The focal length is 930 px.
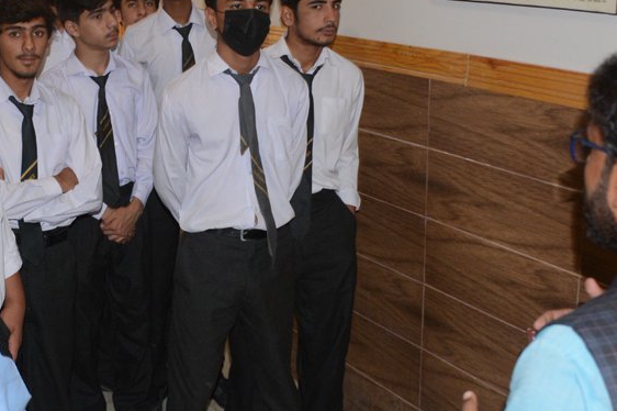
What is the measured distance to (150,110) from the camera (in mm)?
3715

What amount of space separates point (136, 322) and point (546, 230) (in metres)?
1.73

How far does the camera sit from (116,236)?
11.6 ft

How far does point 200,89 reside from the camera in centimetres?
303

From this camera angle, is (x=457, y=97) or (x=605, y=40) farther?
(x=457, y=97)

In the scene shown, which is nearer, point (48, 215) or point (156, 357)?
point (48, 215)

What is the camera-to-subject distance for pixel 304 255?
11.1 feet

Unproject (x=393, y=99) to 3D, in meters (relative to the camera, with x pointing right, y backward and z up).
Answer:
(0.31, -3.52, 0.40)

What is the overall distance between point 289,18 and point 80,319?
4.47 feet

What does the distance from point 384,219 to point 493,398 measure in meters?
0.79

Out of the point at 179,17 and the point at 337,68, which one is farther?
the point at 179,17

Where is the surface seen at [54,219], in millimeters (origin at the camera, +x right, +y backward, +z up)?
(-875, -3120, -47)

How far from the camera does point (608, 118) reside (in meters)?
1.44

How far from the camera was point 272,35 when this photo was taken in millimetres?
4212

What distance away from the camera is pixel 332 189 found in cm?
342

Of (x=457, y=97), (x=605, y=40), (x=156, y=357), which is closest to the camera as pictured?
(x=605, y=40)

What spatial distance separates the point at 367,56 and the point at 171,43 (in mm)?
1119

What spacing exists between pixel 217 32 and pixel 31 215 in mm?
885

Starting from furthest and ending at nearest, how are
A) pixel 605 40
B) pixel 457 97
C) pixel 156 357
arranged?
pixel 156 357
pixel 457 97
pixel 605 40

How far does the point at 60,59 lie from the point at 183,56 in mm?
667

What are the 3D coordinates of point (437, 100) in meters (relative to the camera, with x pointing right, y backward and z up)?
(0.45, -3.31, 0.37)

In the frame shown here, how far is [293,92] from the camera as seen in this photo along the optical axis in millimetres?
3179

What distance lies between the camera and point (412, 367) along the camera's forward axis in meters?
3.65
